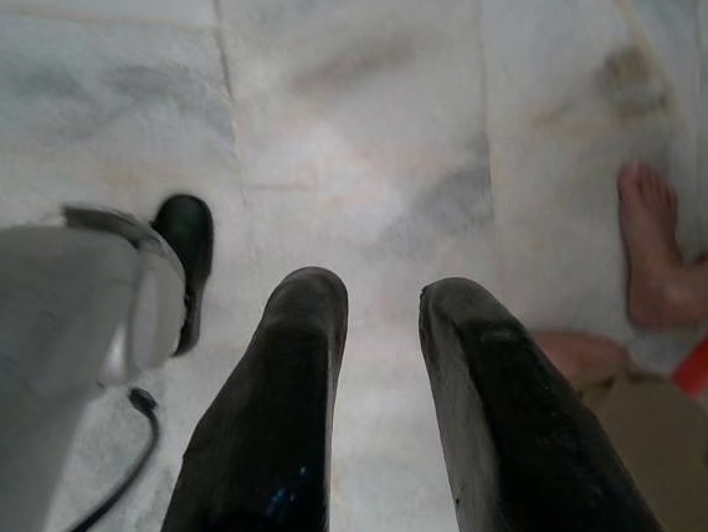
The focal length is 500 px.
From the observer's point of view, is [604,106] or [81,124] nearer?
[81,124]

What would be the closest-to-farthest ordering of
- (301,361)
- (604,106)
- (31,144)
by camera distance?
(301,361), (31,144), (604,106)

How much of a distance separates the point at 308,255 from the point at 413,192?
153 mm

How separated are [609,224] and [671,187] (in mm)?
104

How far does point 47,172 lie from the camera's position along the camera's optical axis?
0.57 meters

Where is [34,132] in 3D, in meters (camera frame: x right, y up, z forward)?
(-0.352, 0.147, 0.557)

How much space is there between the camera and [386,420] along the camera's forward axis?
0.67m

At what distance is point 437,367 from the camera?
0.09m

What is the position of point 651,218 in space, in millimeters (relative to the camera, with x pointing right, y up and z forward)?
(372, 60, 621)

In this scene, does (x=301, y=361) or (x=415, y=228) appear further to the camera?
(x=415, y=228)

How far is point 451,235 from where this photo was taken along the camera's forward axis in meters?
0.65

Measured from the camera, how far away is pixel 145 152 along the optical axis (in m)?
0.58

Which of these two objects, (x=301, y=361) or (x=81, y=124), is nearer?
(x=301, y=361)

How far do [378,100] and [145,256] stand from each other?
397mm

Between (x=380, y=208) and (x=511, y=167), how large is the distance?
18.1 cm

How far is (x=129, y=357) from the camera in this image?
263 mm

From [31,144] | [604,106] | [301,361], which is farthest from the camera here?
[604,106]

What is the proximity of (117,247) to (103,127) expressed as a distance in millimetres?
369

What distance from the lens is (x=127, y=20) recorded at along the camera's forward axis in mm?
550

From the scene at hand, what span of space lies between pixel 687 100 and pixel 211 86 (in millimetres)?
628

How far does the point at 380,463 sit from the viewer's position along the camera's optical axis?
26.68 inches

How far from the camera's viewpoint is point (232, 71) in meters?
0.57

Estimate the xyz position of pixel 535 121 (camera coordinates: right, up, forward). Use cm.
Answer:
(23.4, 18.7, 64.2)
